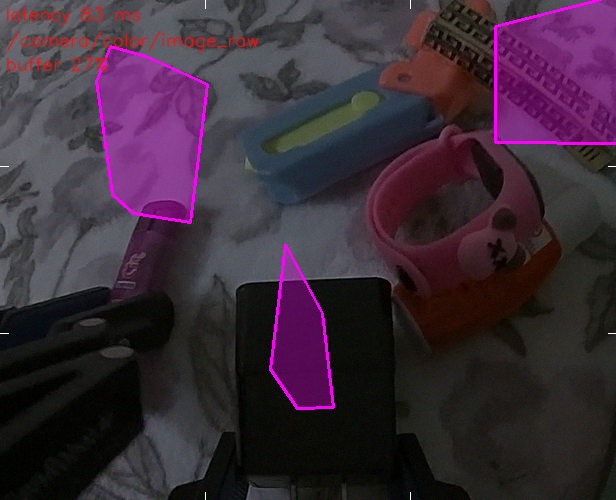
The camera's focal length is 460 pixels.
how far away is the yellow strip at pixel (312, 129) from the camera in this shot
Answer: roughly 16.3 centimetres
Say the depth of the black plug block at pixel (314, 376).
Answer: roughly 10.7 centimetres
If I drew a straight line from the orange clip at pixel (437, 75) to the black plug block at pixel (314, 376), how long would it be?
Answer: roughly 11.5 centimetres
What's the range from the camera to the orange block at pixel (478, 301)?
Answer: roughly 11.8 centimetres
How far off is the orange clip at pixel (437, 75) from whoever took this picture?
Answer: roughly 15.5 centimetres
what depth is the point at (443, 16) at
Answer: roughly 14.4 centimetres
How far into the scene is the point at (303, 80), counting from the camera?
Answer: roughly 20.0 centimetres
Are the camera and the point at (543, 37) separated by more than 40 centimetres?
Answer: no
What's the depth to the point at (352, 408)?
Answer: roughly 10.4 centimetres
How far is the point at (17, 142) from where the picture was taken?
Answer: roughly 25.2 centimetres
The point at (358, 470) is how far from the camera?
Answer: roughly 9.9 centimetres
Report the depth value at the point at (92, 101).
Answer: roughly 24.3 centimetres
